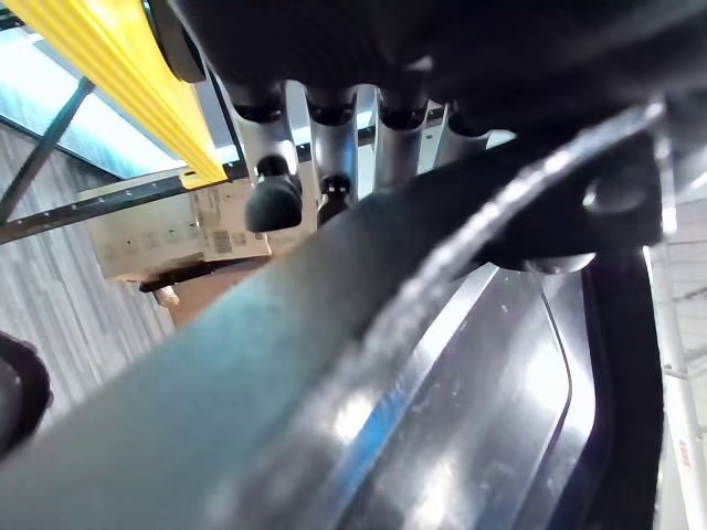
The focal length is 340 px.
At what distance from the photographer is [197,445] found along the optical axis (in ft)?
0.14

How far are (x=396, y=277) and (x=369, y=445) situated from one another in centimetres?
9.0

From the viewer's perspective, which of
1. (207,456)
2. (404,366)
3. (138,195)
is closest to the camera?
(207,456)

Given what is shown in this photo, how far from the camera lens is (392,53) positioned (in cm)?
4.7

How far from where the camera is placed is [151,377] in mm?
49

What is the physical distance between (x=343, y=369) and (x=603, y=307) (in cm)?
12.6

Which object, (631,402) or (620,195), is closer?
(620,195)

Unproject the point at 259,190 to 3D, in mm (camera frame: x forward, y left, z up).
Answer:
(120, 36, 33)

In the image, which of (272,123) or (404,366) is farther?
(404,366)

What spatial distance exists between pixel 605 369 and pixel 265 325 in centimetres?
15.2

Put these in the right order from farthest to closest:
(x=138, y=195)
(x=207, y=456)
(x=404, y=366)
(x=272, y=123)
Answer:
(x=138, y=195) > (x=404, y=366) > (x=272, y=123) > (x=207, y=456)

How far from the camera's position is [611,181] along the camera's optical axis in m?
0.05

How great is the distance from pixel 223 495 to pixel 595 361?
15.3 cm

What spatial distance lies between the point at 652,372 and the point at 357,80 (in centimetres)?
16.7

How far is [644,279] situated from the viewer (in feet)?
0.44

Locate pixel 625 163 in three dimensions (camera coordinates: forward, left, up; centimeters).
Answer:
(5.4, -4.1, 1.9)

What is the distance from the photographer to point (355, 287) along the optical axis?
54 mm

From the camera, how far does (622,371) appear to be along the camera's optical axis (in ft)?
0.47

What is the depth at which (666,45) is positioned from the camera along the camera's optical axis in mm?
39

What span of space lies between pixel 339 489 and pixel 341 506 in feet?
0.10

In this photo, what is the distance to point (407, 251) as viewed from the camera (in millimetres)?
57

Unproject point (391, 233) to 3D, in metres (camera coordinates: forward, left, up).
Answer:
(0.060, -0.005, 0.009)
